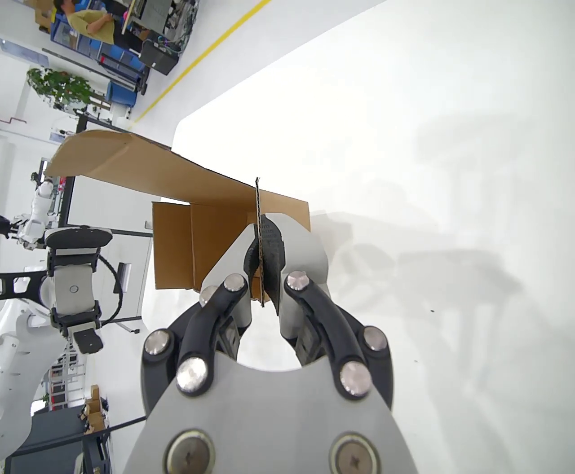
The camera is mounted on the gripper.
Query: depth of the spot at pixel (50, 110)
Measure in meters.
Result: around 4.06 m
Query: depth of the spot at pixel (88, 388)
Measure in meters.
Result: around 3.51 m
Query: The spot at pixel (389, 116): more than 0.094 m from the lens or not? Reply YES or NO.
Result: YES
